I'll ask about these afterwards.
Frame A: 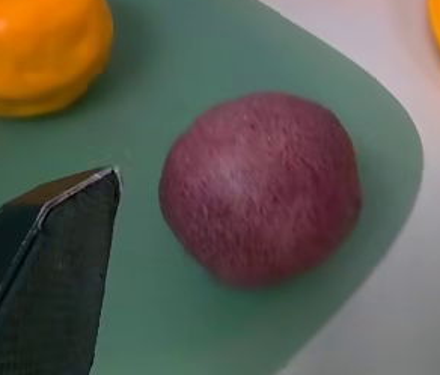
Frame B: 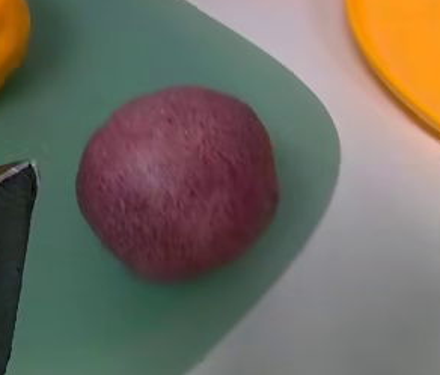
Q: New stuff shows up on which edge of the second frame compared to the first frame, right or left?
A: right
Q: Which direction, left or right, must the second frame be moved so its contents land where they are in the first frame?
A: right
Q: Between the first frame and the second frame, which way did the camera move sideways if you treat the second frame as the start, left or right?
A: left
